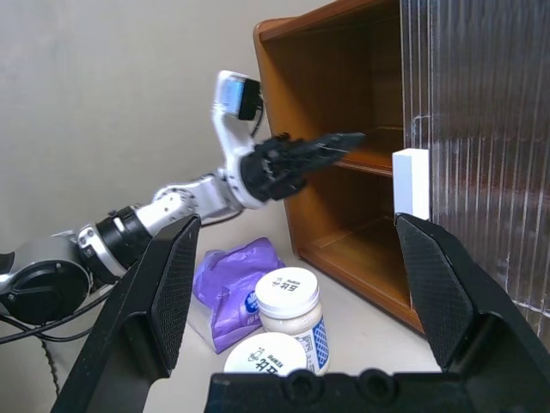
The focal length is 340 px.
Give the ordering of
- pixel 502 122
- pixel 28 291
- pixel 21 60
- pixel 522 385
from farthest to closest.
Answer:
1. pixel 21 60
2. pixel 28 291
3. pixel 502 122
4. pixel 522 385

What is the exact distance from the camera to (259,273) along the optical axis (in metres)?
0.360

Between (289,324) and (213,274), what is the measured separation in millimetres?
114

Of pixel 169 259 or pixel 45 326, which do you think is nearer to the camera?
pixel 169 259

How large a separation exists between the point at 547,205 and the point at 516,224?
22 mm

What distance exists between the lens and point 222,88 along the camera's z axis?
0.315 m

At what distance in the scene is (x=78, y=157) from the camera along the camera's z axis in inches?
31.77

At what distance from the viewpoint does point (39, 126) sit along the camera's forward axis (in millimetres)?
767

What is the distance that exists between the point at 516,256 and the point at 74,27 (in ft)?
2.986

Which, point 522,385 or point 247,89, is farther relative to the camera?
point 247,89

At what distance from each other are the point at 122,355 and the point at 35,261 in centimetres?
27.5

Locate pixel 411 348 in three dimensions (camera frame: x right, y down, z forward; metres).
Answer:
(0.127, 0.128, 0.303)

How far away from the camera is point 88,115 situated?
31.30 inches

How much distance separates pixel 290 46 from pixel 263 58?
0.036m

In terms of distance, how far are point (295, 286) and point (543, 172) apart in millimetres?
181

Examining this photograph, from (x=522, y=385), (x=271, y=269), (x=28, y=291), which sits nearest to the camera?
(x=522, y=385)

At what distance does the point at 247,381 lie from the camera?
6.2 cm

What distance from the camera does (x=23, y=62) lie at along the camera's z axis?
732 mm

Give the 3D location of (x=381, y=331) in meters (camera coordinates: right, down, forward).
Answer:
(0.107, 0.122, 0.327)

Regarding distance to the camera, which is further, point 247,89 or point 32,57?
point 32,57

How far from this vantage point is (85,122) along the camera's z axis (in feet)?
2.612

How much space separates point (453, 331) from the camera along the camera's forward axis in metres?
0.074

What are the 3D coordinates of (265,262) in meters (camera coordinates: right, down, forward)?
(-0.006, 0.061, 0.361)
